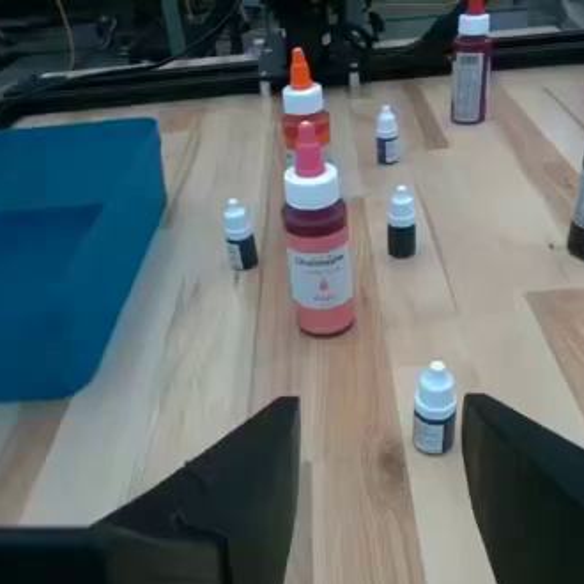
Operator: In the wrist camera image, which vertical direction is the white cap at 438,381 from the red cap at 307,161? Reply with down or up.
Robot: Down.
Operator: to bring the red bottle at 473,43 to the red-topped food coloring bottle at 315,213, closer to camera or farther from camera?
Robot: Closer.
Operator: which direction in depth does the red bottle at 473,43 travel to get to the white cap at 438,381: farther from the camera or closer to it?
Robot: Closer.
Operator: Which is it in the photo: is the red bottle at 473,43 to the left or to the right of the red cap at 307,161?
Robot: Right.
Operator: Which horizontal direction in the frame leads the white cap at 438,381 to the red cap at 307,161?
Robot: Left.
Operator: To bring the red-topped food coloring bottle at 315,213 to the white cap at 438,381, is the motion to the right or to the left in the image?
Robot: Right.
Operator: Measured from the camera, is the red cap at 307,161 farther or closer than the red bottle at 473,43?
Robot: Closer.
